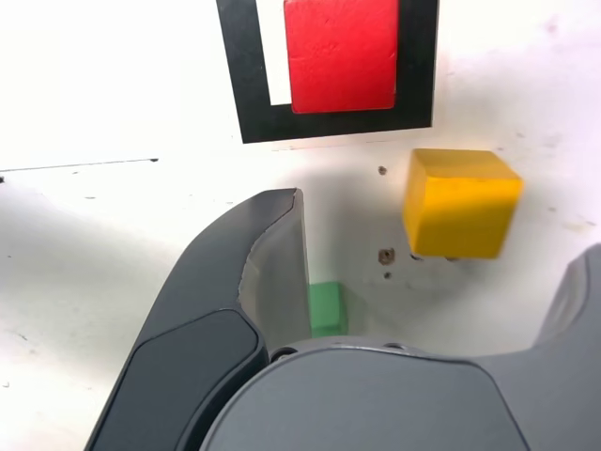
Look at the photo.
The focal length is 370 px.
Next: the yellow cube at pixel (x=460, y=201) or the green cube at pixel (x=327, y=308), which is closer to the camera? The yellow cube sits closer.
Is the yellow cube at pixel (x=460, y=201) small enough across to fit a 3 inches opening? yes
